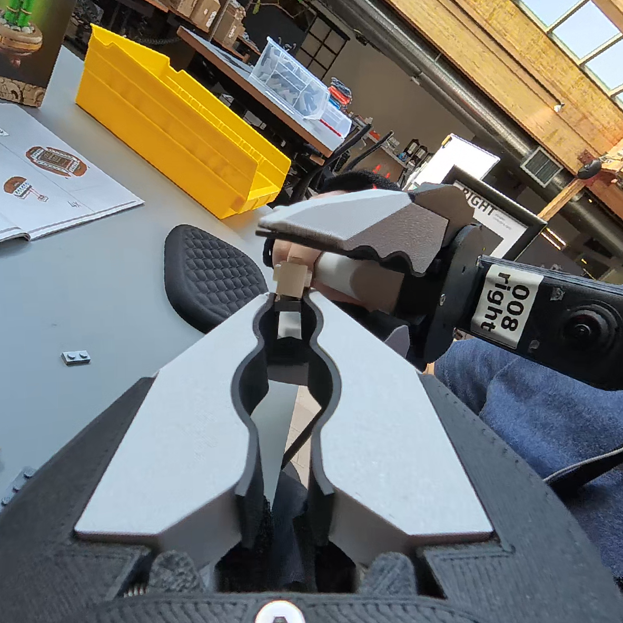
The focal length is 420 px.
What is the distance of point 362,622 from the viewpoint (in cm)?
4.9

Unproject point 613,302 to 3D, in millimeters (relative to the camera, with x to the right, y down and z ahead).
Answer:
(128, -3, 188)

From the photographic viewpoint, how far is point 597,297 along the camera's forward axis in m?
0.192

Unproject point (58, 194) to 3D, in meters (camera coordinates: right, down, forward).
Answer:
(-0.245, -0.112, 0.405)

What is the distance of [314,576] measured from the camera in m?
0.244

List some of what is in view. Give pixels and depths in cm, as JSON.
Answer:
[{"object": "grey counter", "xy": [71, 293], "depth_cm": 31.6}, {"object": "yellow bin", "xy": [181, 126], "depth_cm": 58.8}]

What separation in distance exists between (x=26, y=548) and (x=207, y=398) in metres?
0.039

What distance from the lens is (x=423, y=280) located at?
207 mm

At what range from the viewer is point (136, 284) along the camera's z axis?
1.234 ft

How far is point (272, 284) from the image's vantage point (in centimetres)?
58.1

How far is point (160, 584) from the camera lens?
0.055 metres

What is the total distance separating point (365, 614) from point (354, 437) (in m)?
0.032

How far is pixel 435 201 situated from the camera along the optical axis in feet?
0.578

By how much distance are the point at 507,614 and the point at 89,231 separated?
16.78 inches
